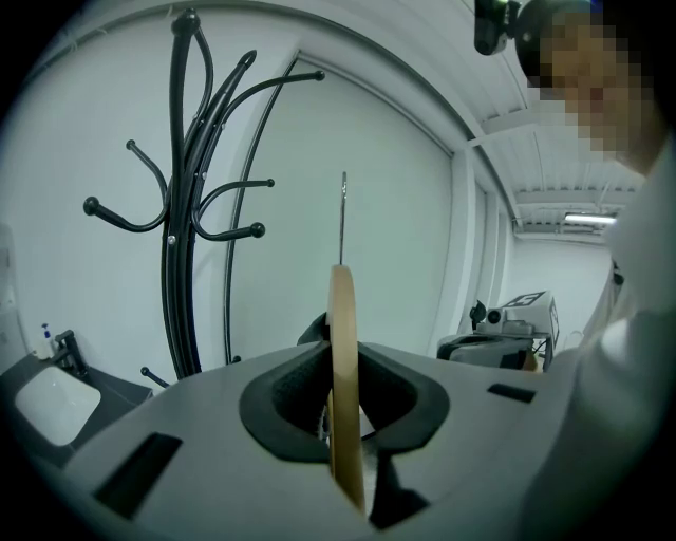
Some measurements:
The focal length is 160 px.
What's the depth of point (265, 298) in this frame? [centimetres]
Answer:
The camera is 66.6 centimetres from point (265, 298).
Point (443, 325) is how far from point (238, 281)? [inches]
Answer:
61.2 inches
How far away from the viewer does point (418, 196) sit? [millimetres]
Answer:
Depth: 1012 millimetres.
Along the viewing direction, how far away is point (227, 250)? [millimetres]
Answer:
It's roughly 571 millimetres from the lens.
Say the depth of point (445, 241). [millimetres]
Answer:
The camera is 1225 millimetres from point (445, 241).
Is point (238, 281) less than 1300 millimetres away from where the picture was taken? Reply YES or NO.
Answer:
YES
